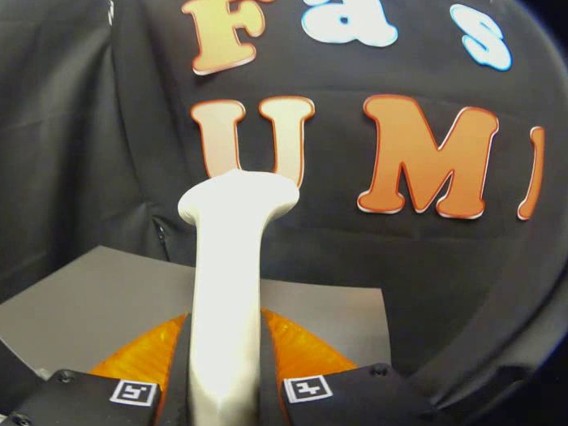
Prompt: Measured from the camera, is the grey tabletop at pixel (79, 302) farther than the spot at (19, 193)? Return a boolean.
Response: False

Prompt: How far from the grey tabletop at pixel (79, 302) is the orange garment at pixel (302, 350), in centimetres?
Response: 35.4 cm

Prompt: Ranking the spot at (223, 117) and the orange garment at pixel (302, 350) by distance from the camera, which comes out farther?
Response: The spot at (223, 117)

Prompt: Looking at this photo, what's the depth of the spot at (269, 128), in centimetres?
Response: 61.8 cm

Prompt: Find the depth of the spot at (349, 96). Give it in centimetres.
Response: 53.8 cm

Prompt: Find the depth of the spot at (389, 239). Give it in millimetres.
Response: 646 mm

